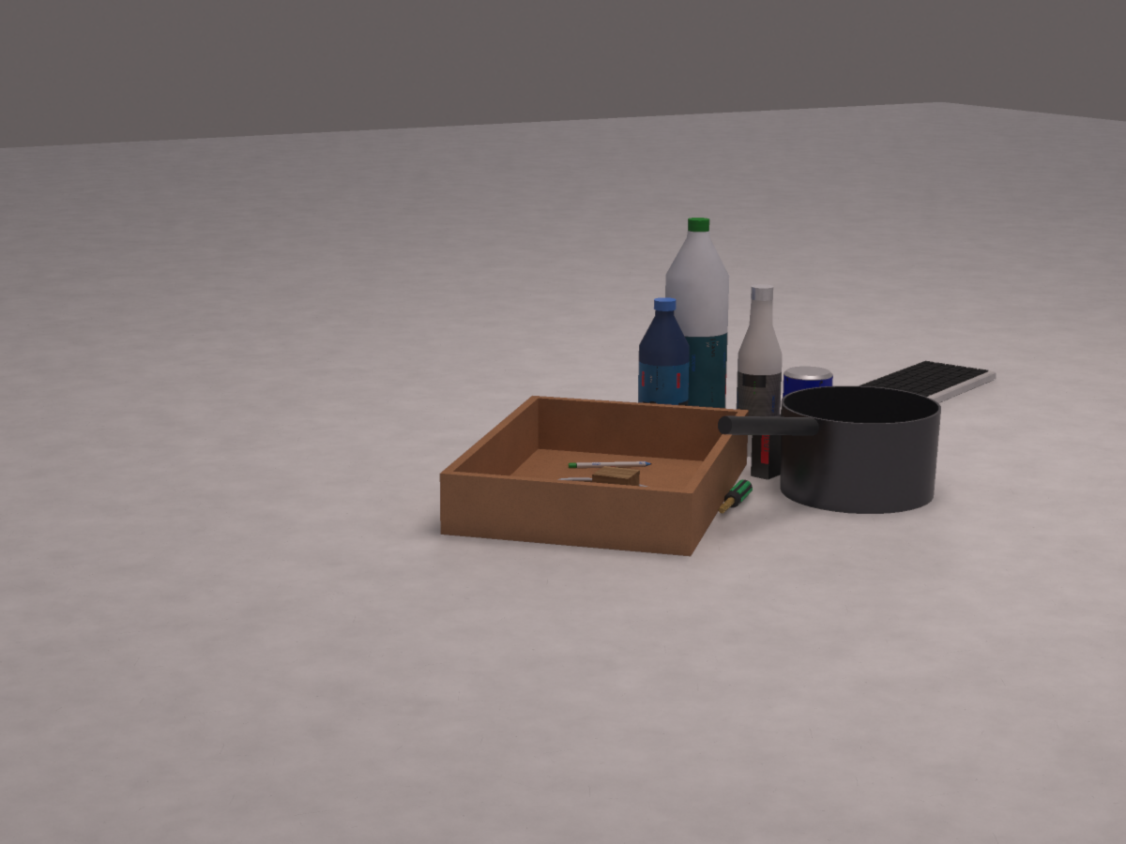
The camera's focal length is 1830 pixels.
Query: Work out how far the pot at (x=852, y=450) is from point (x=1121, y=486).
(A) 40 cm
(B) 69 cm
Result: A
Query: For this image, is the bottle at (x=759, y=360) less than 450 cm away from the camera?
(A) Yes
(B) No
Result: A
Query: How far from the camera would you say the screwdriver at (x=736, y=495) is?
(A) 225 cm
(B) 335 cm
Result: A
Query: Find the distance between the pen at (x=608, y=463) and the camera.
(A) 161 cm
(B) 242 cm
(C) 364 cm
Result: B
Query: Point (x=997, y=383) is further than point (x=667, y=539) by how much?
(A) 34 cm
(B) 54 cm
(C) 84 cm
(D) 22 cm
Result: C
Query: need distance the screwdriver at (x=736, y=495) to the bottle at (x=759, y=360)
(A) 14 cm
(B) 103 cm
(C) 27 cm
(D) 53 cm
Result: C
